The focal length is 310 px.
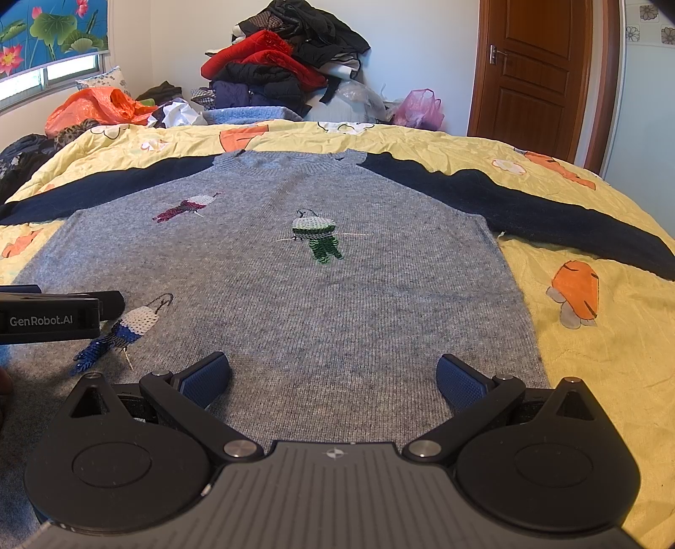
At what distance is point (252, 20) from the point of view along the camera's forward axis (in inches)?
51.85

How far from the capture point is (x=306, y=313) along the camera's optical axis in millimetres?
165

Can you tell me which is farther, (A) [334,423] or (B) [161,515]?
(A) [334,423]

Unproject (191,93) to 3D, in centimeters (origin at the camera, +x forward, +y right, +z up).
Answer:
(209.2, -117.7, 158.1)

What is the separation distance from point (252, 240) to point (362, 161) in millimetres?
217

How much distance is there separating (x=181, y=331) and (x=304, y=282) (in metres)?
0.08

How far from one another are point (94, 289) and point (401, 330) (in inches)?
8.16

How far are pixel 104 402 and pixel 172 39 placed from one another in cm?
295.3

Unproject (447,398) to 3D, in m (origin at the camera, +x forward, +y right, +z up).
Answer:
(0.118, 0.048, -0.048)

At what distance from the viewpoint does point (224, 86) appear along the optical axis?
4.321 feet

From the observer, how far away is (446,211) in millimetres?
261

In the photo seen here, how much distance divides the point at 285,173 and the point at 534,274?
271 mm

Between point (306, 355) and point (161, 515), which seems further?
point (306, 355)

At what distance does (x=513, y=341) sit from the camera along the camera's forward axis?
0.476ft

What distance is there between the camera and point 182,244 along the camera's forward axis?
219 millimetres

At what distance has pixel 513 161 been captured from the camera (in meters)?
0.43

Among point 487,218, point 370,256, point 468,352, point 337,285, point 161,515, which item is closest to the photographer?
point 161,515

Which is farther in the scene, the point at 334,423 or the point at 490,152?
the point at 490,152

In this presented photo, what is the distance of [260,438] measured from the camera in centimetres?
11.0

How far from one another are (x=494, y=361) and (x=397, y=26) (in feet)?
7.39

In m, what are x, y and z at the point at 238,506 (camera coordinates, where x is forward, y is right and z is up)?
(0.040, -0.015, -0.036)

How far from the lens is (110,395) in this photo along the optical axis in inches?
2.61

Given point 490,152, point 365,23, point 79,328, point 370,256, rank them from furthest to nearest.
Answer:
point 365,23 → point 490,152 → point 370,256 → point 79,328
